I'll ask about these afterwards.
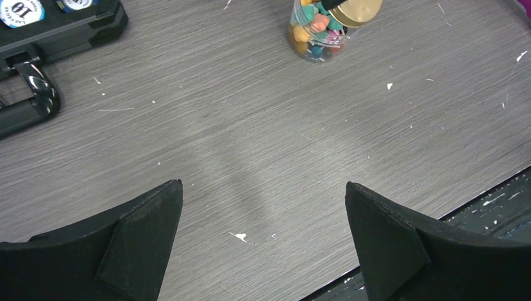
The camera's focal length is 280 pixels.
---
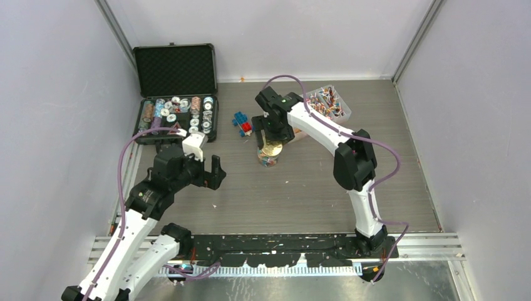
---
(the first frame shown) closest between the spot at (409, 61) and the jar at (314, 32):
The jar at (314, 32)
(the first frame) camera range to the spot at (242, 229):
32.6cm
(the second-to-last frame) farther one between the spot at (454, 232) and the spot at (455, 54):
The spot at (455, 54)
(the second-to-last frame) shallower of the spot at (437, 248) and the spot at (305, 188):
The spot at (437, 248)
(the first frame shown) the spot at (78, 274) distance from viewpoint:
6.8cm
